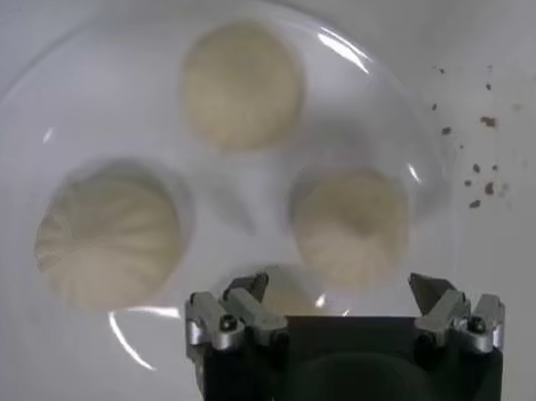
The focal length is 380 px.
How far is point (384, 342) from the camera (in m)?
0.151
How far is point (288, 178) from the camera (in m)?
0.273
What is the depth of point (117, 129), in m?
0.247
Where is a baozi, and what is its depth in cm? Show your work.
Position in the image: (350, 224)
Endpoints: (338, 170), (367, 284)
Size in pixels = √((367 − 338)² + (284 − 170)²) = 118 px
Actual size ≈ 8.7 cm
Distance = focal length × actual size / size in pixels = 380 × 8.7 / 118 = 28.0 cm
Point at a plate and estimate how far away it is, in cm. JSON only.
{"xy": [21, 106], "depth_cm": 22.3}
